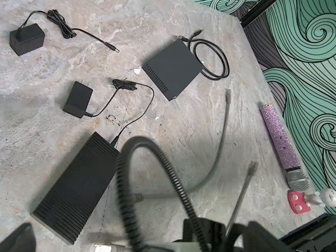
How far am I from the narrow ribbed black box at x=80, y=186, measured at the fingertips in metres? about 0.246 metres
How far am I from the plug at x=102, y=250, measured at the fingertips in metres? about 0.277 metres
